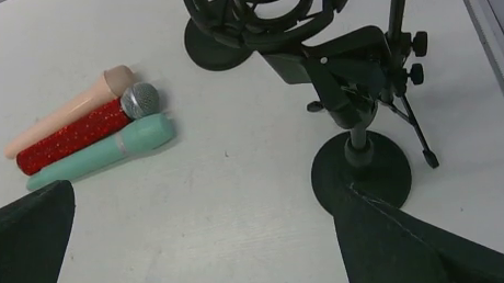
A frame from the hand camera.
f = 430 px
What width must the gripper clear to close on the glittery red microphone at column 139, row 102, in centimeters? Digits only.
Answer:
3.9
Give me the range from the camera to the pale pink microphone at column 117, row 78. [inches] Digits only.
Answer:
23.6
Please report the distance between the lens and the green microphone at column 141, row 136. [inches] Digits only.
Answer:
22.2
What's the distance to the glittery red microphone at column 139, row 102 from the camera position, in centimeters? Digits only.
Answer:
57.4
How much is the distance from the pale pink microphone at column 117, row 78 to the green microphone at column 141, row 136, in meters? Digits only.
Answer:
0.096
